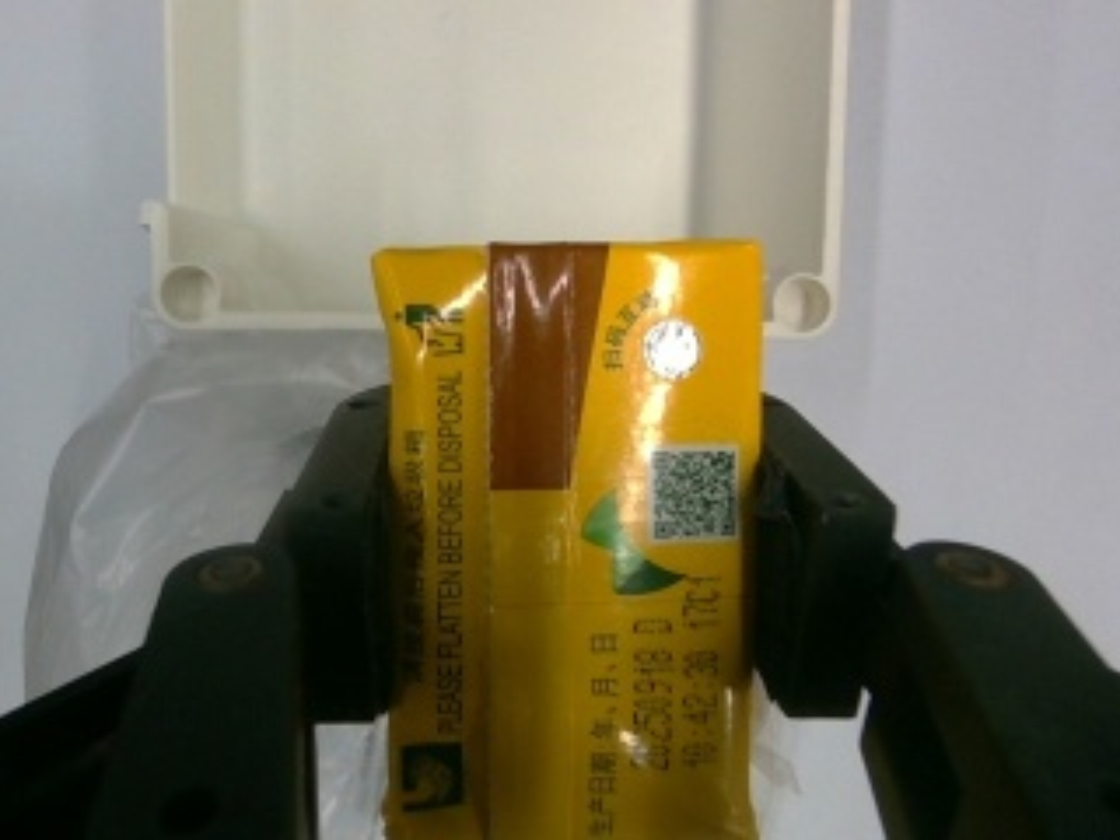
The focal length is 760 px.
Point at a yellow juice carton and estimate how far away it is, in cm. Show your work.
Position in the image: (579, 348)
Endpoints: (400, 540), (750, 540)
Span in the image = 750 − 400 = 350 px
True span ≈ 3.7 cm
Depth = focal length × true span / span in the image = 760 × 3.7 / 350 = 8.0 cm
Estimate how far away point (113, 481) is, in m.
0.221
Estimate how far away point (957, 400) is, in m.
0.299
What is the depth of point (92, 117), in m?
0.281
